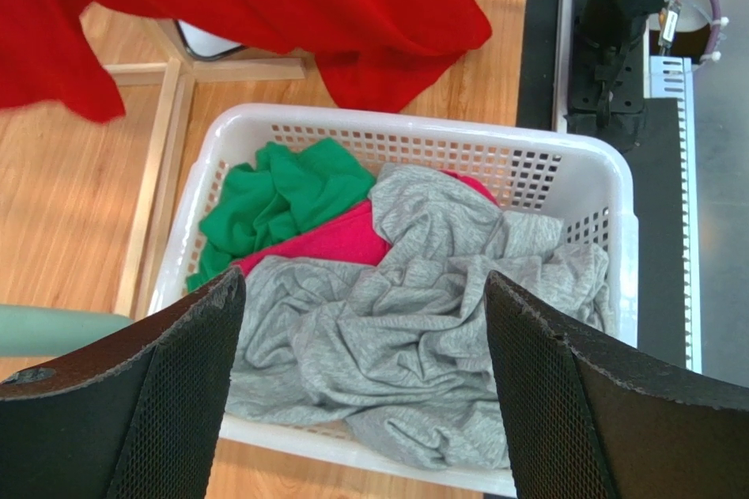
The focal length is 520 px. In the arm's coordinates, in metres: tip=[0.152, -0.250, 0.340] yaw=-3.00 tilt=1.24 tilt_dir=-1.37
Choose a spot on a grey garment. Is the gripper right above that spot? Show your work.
Grey garment: at (364, 349)
Where the gripper would land: (415, 357)
Gap right in the picture: about -0.035 m
Gap up in the picture: about 0.005 m
Picture right, in the arm's axes = (cos(yaw), sin(yaw)) = (cos(-3.00), sin(-3.00)) = (-0.990, -0.141)
Picture up, in the arm's axes = (-sin(yaw), cos(yaw)) = (0.141, -0.990)
Move = gap right * picture right + gap up * picture up = -0.035 * (-0.990, -0.141) + 0.005 * (0.141, -0.990) = (0.035, 0.000) m
Target = tip + move = (0.152, -0.250) + (0.035, 0.000) = (0.187, -0.250) m
Length of the move = sqrt(0.035^2 + 0.000^2) = 0.035 m
Lined up (within 0.02 m)? 0.035 >= 0.02, so no
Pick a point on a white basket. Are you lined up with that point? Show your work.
White basket: at (550, 173)
Where the gripper would land: (415, 357)
Gap right in the picture: about 0.114 m
Gap up in the picture: about 0.153 m
Picture right, in the arm's axes = (cos(yaw), sin(yaw)) = (cos(-3.00), sin(-3.00)) = (-0.990, -0.141)
Picture up, in the arm's axes = (-sin(yaw), cos(yaw)) = (0.141, -0.990)
Move = gap right * picture right + gap up * picture up = 0.114 * (-0.990, -0.141) + 0.153 * (0.141, -0.990) = (-0.091, -0.168) m
Target = tip + move = (0.152, -0.250) + (-0.091, -0.168) = (0.061, -0.418) m
Length of the move = sqrt((-0.091)^2 + (-0.168)^2) = 0.191 m
Lined up (within 0.02 m)? 0.191 >= 0.02, so no
